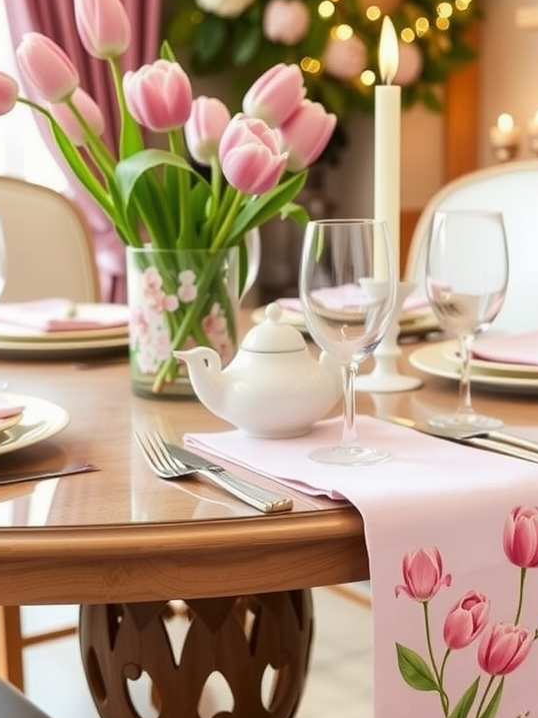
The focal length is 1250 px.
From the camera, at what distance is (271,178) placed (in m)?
1.30

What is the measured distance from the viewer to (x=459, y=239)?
128 cm

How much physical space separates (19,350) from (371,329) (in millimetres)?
799

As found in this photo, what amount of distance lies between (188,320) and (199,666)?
1.51ft

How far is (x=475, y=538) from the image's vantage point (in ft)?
3.28

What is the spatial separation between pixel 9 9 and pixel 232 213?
2.18 m

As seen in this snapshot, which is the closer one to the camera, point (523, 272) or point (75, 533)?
point (75, 533)

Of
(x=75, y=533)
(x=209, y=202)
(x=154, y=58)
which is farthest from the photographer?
(x=154, y=58)

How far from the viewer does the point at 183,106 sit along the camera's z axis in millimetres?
1350

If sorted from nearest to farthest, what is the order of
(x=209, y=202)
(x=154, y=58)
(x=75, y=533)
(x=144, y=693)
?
(x=75, y=533) → (x=209, y=202) → (x=144, y=693) → (x=154, y=58)

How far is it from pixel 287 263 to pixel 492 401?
8.32 feet

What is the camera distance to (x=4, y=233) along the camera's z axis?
2.41 metres

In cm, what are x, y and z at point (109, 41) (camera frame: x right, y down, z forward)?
(-18, -36, 141)

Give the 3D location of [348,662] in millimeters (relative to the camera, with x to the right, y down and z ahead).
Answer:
(171, 653, 2702)

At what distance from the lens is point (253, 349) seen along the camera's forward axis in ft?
3.89

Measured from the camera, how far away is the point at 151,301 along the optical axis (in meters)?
1.39

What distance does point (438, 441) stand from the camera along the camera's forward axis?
118 centimetres

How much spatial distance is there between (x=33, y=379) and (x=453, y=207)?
1.08 meters

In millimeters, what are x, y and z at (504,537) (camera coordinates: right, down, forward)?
(191, 144, 1013)

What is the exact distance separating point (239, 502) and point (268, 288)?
9.78 ft

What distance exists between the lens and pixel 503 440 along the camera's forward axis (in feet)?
3.85

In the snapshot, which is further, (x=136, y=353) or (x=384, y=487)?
(x=136, y=353)

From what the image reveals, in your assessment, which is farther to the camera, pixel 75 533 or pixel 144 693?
pixel 144 693
